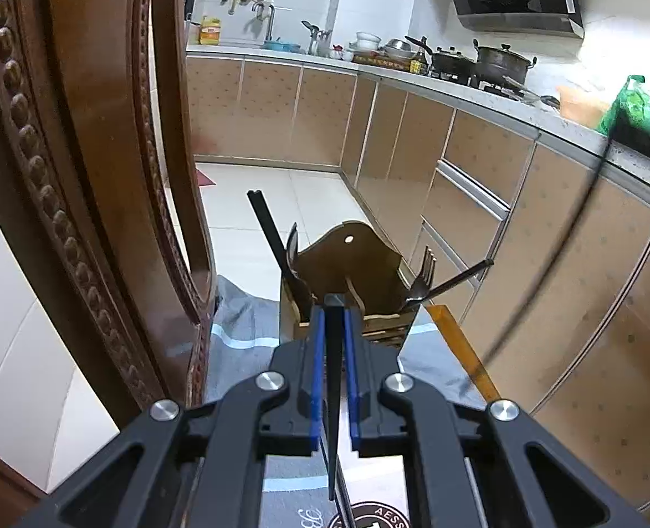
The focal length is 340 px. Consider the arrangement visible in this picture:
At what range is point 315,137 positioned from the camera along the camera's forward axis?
86.47 inches

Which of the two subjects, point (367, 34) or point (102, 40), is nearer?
point (102, 40)

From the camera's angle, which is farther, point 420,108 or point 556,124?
point 420,108

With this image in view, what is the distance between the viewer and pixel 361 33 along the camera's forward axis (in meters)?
1.86

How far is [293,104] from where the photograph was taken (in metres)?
2.04

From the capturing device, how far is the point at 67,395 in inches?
26.09

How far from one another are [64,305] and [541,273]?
0.87m

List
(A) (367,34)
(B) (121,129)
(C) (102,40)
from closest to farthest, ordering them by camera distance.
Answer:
(C) (102,40) < (B) (121,129) < (A) (367,34)

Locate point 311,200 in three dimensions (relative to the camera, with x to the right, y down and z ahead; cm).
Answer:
(-7.6, -36.0, 192.6)

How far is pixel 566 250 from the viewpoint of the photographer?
0.64 meters

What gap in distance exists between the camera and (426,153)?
1.23 meters

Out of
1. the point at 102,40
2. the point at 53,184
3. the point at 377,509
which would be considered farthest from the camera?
the point at 377,509

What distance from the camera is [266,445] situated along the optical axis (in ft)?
0.23

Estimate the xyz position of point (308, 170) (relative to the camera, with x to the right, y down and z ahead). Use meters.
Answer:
(-0.119, -0.657, 2.335)

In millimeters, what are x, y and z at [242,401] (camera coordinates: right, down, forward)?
(-19, 33, 74)

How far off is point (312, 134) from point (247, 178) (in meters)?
0.54

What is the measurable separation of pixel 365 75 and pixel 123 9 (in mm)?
2007

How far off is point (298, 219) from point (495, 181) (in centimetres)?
105.7

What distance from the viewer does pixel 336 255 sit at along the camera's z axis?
0.37 meters

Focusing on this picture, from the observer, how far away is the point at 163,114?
1.000 ft

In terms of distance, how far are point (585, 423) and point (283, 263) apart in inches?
29.04

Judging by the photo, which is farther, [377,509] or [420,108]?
[420,108]

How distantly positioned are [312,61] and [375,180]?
0.92 metres
